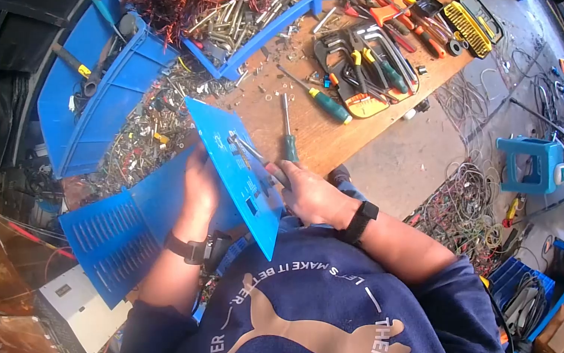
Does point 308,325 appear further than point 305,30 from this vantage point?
No

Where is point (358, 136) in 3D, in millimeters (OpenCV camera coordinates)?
(171, -91, 488)

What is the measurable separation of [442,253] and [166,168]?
596 mm

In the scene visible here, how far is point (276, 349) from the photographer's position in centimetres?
16.4

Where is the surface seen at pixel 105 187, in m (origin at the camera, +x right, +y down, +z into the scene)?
(-0.557, 0.029, 0.560)

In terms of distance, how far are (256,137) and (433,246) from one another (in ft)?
1.351

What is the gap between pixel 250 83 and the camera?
19.56 inches

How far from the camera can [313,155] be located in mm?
504

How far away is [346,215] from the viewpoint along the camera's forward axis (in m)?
0.293

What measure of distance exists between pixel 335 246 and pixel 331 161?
0.241 m

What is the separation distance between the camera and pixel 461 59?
0.416 m

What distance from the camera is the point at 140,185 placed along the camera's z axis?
0.535m

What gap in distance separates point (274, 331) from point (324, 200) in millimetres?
181

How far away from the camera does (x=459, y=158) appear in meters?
1.048

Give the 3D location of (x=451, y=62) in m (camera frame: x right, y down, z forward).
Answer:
(0.443, -0.306, 0.424)

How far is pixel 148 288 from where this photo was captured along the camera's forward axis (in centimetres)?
26.5

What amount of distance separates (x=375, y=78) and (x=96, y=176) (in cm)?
84.2

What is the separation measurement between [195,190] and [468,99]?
152.6 cm

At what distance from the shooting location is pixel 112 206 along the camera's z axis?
45.3 cm
